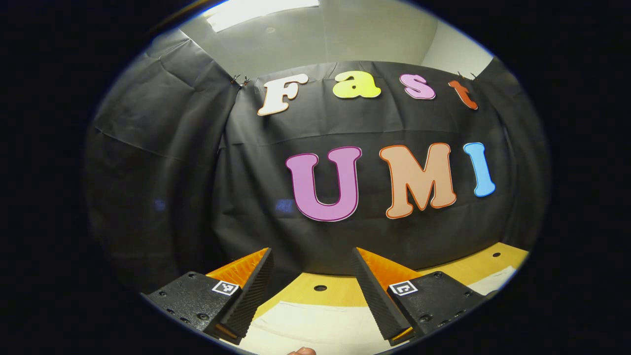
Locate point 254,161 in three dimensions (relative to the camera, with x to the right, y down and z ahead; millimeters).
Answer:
(-263, -96, 643)

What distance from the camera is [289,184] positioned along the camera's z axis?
2.002 ft

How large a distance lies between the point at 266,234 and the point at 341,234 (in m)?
0.32

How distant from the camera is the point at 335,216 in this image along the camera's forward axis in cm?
56.8

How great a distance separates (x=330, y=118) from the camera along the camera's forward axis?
0.61 meters

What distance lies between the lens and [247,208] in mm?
631

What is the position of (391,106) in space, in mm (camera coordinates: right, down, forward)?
(337, -375, 564)

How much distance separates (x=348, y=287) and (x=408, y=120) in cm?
81.8

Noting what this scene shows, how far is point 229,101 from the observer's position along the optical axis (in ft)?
2.28

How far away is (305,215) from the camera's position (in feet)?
1.94

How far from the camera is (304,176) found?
0.60m

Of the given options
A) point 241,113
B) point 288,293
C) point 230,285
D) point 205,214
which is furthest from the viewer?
point 241,113

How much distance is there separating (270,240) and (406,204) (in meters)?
0.57

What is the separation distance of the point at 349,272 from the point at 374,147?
0.59 m

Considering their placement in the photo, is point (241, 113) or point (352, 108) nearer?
point (352, 108)

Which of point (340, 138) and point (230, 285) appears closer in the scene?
point (230, 285)

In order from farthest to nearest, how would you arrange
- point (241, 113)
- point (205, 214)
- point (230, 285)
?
point (241, 113) → point (205, 214) → point (230, 285)

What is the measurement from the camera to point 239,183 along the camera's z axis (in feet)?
2.12

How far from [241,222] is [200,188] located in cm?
25.4

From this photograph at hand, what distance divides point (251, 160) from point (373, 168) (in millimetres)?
502

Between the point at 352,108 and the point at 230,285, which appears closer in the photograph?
the point at 230,285

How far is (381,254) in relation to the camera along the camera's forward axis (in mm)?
520

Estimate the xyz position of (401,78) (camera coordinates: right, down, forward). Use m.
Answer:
(0.450, -0.614, 0.564)
